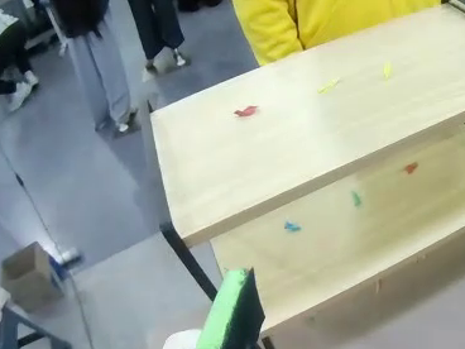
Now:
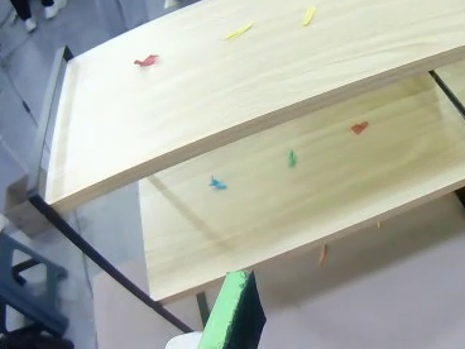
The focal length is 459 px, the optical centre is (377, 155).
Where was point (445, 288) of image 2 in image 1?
out of view
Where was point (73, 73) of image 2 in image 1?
[160, 125]
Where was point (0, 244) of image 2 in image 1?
[4, 318]
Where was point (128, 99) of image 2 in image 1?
[237, 144]
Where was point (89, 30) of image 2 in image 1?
[67, 106]
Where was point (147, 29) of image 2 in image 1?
[230, 85]
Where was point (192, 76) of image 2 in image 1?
[298, 122]
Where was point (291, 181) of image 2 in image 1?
[359, 218]
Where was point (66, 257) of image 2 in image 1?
[70, 331]
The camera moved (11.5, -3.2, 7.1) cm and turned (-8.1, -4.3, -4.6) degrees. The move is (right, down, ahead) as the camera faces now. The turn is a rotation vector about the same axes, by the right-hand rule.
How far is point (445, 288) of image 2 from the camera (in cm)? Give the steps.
In image 1: out of view, so can't triangulate
Depth by eye: about 57.1 cm
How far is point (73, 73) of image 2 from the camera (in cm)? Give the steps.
In image 1: (160, 125)
Lens distortion: too large to triangulate
Depth by eye: about 38.8 cm
